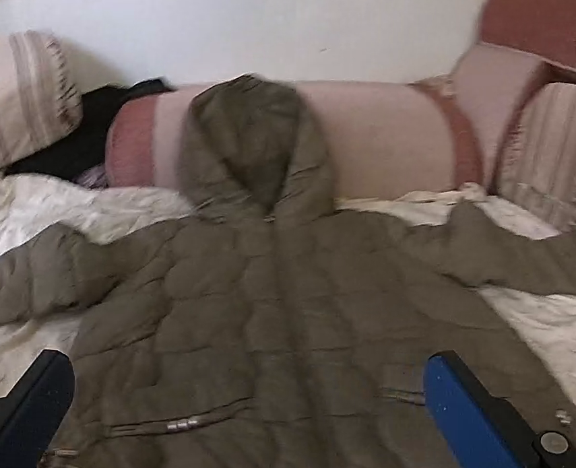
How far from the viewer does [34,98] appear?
661mm

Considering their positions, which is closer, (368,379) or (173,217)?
(368,379)

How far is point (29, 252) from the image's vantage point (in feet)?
1.788

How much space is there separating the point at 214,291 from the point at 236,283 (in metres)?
0.037

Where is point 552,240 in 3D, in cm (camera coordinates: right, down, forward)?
(52.0, 1.2, 69.6)

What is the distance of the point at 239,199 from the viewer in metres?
0.721

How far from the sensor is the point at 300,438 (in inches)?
13.87

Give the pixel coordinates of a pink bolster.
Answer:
(388,141)

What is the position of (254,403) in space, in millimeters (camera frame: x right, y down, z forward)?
(-31, 168, 387)

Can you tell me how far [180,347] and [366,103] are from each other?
2.255 feet

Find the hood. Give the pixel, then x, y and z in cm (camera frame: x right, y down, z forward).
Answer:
(253,147), at (-6.2, -16.0, 76.0)

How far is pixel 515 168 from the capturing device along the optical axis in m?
0.852

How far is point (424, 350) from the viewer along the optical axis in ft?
1.514

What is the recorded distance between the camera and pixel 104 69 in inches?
36.25

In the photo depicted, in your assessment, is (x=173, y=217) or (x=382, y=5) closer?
(x=173, y=217)

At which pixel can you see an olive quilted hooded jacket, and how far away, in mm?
(253, 336), 475 mm

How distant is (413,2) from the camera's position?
0.986 metres

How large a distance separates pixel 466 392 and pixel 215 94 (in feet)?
2.372

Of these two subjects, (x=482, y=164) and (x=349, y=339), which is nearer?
(x=349, y=339)

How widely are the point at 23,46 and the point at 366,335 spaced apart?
2.867 feet
